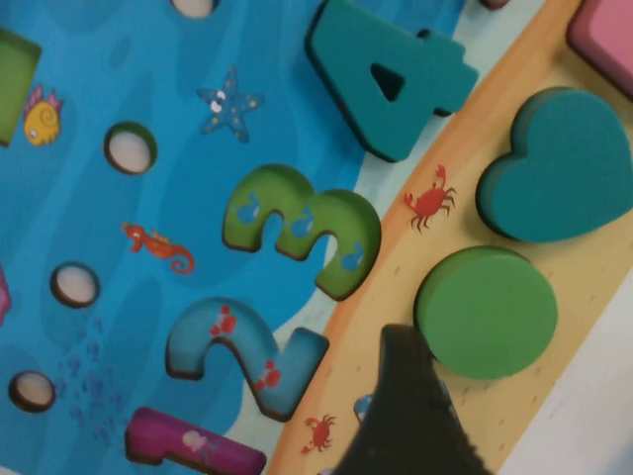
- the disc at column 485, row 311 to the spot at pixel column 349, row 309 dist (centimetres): 4
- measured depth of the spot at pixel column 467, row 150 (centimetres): 15
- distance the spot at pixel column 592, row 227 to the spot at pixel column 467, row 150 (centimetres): 4
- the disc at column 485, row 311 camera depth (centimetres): 16
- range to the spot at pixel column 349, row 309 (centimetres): 16
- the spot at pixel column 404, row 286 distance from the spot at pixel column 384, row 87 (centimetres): 5
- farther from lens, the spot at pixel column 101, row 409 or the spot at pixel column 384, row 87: spot at pixel column 101, row 409
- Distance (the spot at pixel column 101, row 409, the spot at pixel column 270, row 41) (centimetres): 11
